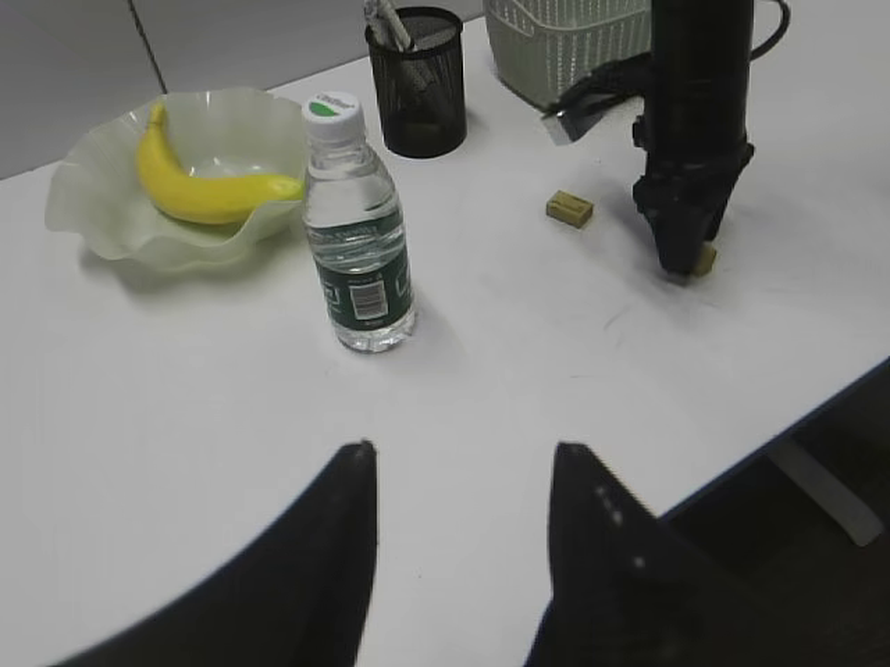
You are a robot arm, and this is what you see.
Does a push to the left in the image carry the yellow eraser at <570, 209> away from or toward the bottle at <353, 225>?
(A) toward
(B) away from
A

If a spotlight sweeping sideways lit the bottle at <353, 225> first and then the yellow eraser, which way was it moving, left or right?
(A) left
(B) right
B

